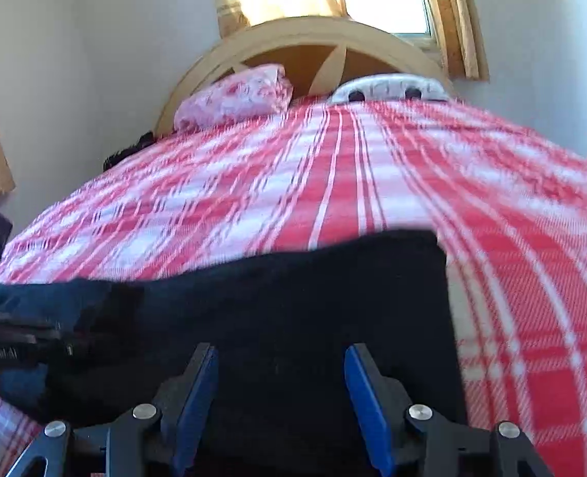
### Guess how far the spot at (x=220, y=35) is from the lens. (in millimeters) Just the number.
1615

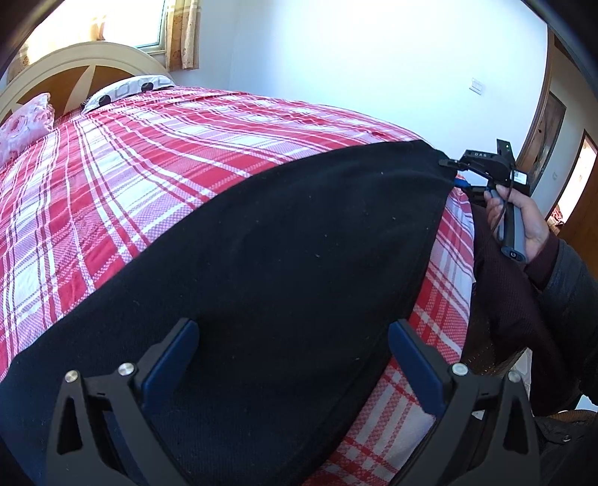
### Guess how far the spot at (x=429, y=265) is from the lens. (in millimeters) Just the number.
185

